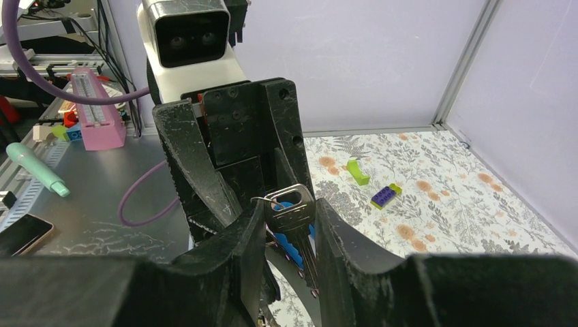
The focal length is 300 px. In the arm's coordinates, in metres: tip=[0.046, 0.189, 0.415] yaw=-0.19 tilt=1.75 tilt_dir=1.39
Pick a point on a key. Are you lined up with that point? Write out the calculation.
Key: pixel (290, 221)
Spot straight below the gripper: (290, 205)
Offset right in the image ≈ 0.001 m
Offset up in the image ≈ -0.006 m
Image right, in the arm's axes = (cos(yaw), sin(yaw)) = (cos(-0.19), sin(-0.19)) = (0.982, -0.189)
Image up, in the arm's axes = (-sin(yaw), cos(yaw)) = (0.189, 0.982)
Move = offset right × image right + offset up × image up = 0.001 × (0.982, -0.189) + (-0.006) × (0.189, 0.982) = (0.000, -0.006) m
Target = tip + move = (0.046, 0.189) + (0.000, -0.006) = (0.046, 0.183) m
Length of the move = √(0.000² + (-0.006)²) = 0.006 m
Lined up (within 0.02 m)? 0.006 < 0.02, so yes
